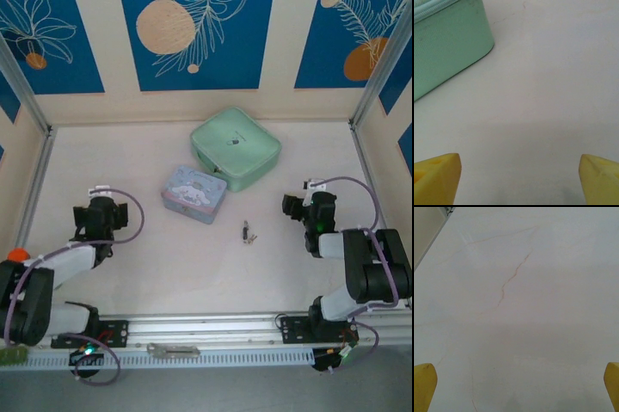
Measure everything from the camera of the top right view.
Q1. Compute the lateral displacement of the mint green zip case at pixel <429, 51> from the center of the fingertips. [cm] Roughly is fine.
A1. left: 9

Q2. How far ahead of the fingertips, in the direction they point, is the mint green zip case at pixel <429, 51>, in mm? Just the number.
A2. 108

